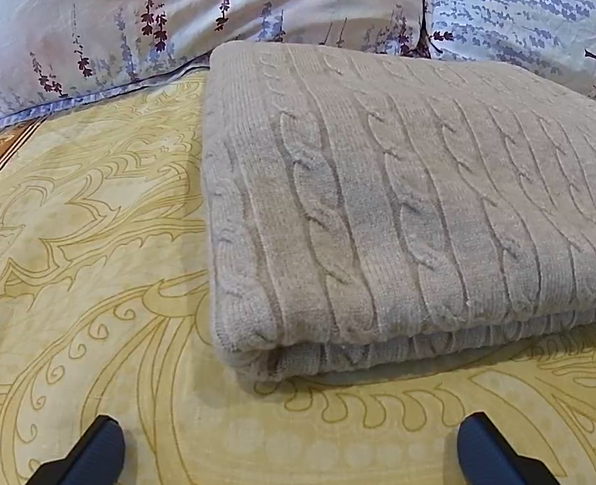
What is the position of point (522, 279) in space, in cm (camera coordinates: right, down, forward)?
(6.8, 0.9, 10.8)

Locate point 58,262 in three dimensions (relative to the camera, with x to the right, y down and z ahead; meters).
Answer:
(-0.108, 0.005, 0.159)

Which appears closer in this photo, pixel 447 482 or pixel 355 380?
pixel 447 482

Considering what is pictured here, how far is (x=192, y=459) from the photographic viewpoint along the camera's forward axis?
0.329ft

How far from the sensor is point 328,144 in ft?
0.411

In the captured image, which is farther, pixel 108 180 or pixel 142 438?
pixel 108 180

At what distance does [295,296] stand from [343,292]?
0.046 ft

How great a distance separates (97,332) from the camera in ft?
0.432

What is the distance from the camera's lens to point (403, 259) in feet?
0.374

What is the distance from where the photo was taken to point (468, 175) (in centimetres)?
12.8

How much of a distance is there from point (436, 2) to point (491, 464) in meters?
0.375

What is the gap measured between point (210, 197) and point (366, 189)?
4.9 centimetres

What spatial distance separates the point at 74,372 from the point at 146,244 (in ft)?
0.212

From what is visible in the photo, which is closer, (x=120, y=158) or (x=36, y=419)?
(x=36, y=419)

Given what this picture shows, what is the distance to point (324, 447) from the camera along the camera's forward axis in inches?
4.12

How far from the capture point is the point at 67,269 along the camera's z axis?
156 millimetres

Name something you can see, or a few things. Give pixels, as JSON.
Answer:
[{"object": "beige cable-knit sweater", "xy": [438, 209]}]

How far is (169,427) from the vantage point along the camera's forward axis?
107 millimetres
